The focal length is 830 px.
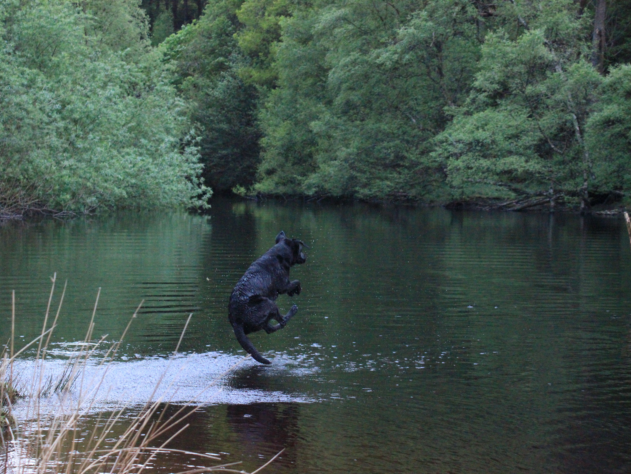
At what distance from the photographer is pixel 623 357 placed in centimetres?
998

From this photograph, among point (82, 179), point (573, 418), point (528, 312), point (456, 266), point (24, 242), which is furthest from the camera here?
point (82, 179)

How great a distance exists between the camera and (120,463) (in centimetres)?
535

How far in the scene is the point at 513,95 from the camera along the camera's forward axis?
138 feet

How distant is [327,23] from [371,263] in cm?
3050

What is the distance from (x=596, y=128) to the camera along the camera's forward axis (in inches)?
1492

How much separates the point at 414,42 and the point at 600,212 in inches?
518

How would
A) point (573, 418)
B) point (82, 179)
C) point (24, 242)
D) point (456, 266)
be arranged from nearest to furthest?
point (573, 418), point (456, 266), point (24, 242), point (82, 179)

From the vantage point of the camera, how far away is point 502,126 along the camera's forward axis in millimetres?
40505

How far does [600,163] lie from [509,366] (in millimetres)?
31758

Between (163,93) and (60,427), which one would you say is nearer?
(60,427)

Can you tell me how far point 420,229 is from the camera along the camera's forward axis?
1208 inches

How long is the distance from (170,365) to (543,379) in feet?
13.4

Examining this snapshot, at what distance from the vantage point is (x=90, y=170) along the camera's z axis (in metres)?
32.2

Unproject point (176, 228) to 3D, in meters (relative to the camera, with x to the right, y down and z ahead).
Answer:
(-5.13, -0.33, 30.72)

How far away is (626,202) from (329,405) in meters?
36.8

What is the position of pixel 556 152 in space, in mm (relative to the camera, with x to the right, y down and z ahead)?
(11908, -4177, 41246)

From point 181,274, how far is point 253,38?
50.4 meters

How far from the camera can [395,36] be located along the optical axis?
154 ft

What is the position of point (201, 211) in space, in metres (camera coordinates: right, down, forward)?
(-5.95, -1.33, 43.61)

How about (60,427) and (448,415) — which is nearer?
(60,427)

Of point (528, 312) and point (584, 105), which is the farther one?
point (584, 105)

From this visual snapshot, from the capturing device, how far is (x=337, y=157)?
50.6 meters
